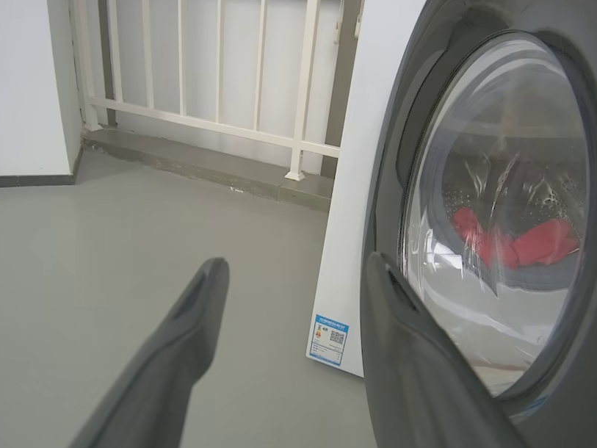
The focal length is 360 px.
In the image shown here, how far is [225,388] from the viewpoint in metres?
0.635

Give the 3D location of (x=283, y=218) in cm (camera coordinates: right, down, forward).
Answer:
(-5.3, -2.0, 123.3)

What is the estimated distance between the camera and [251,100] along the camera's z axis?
122.8 cm

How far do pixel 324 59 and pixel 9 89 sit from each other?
1.012m

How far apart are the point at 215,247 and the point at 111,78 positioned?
906mm

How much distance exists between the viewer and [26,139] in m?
1.191

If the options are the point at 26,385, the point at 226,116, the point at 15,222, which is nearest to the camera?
the point at 26,385

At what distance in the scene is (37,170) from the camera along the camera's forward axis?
1.236 m

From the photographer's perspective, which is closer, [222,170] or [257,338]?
[257,338]

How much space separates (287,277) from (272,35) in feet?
2.477

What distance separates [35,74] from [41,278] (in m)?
0.740

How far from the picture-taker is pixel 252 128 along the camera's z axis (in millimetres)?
1269

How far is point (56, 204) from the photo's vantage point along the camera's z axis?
3.684 ft

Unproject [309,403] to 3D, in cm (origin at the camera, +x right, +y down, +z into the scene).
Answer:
(1.9, 30.5, 63.0)

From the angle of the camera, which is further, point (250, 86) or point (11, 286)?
point (250, 86)

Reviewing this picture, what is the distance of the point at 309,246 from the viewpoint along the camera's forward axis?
1.091 meters

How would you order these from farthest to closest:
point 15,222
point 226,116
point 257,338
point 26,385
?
1. point 226,116
2. point 15,222
3. point 257,338
4. point 26,385

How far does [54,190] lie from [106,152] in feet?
1.130

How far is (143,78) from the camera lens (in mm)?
1351

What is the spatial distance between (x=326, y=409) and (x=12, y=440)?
0.461 meters

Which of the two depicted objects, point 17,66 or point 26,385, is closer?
point 26,385

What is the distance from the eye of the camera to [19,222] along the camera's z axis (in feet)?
3.301

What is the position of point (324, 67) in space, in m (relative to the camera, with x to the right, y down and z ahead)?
(0.079, -0.490, 1.091)
